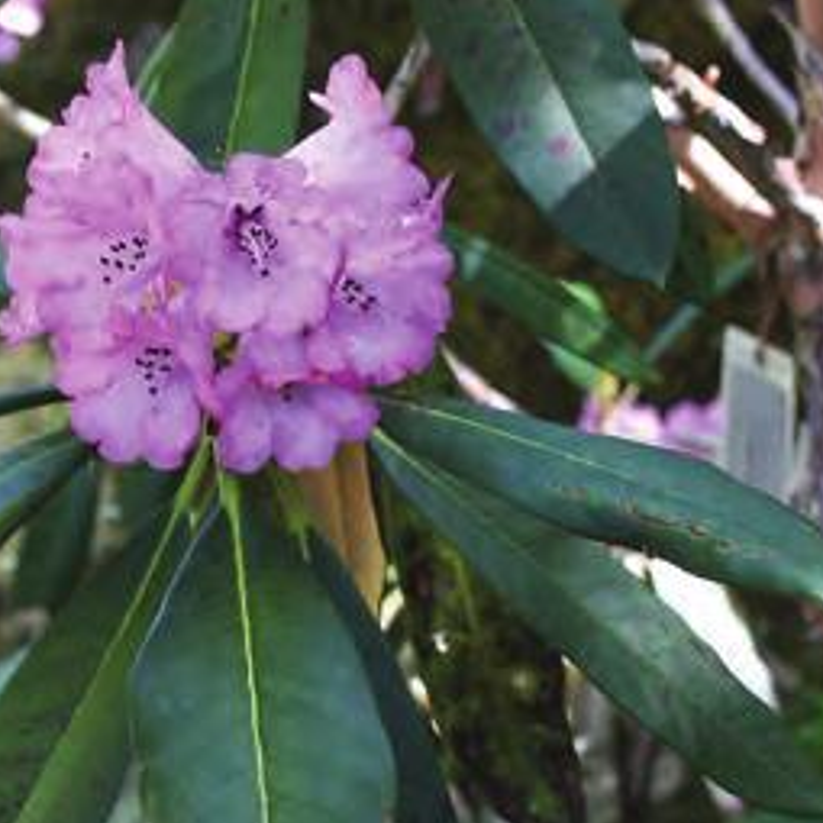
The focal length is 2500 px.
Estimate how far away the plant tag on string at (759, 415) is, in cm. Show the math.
Edge pixels: (759, 338), (758, 489)
Actual size ~ 7.0 cm
Apparent size = sqrt((759 - 758)**2 + (489 - 338)**2) = 151 px
Depth = focal length * actual size / apparent size = 2500 * 7.0 / 151 = 115.9 cm
